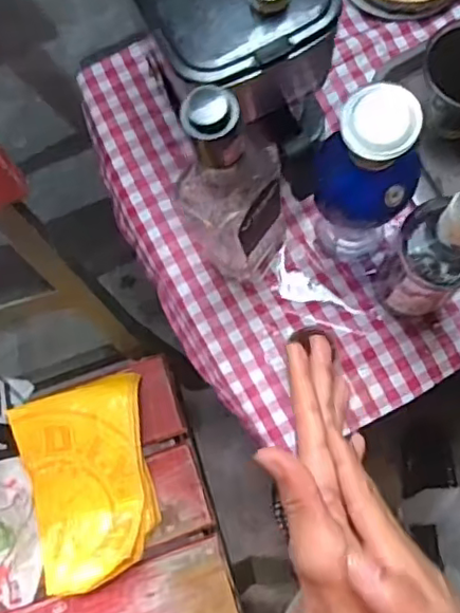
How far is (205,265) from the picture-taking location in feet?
2.151

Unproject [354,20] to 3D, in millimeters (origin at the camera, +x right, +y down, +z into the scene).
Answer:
(138, -316, 677)

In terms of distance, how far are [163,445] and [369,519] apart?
595 millimetres

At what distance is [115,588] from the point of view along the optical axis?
0.869 metres

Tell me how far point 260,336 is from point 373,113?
0.297 m

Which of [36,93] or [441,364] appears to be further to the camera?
[36,93]

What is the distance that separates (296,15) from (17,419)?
638mm

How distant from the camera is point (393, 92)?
0.396 meters

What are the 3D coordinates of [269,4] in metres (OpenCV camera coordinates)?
(0.026, -0.203, 0.415)

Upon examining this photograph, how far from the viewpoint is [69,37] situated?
668mm

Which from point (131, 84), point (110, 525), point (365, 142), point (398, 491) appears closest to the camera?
point (365, 142)

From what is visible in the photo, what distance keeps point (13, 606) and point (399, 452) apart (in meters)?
0.699

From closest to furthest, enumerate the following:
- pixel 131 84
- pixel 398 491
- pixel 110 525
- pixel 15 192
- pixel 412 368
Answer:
pixel 15 192
pixel 412 368
pixel 131 84
pixel 110 525
pixel 398 491

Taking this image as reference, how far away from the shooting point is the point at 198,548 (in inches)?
34.08

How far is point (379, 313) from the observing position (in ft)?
2.069

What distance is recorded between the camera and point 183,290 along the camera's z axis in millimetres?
656

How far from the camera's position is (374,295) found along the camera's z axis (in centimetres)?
63.3

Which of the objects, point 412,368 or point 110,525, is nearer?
point 412,368

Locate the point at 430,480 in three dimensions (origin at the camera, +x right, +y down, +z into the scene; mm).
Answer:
(381, 327, 1214)

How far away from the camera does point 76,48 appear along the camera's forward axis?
0.686 metres

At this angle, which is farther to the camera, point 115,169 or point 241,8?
point 115,169

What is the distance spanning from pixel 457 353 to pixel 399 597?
382 mm

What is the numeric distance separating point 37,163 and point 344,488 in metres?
0.605
